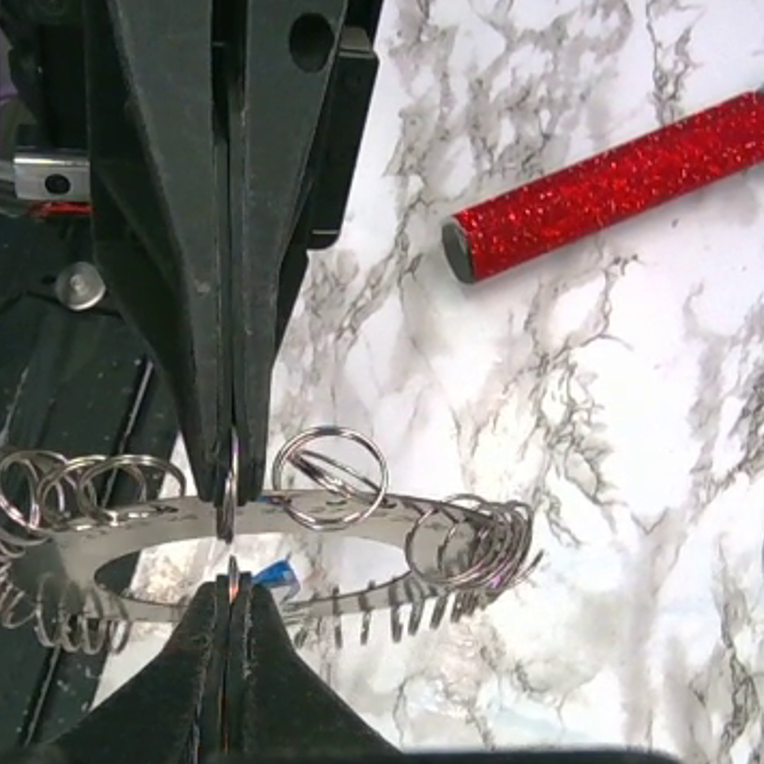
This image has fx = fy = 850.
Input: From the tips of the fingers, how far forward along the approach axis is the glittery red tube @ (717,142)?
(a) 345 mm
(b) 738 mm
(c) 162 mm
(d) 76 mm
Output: a
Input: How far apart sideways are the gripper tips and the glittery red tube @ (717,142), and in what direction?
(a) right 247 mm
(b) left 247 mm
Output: a
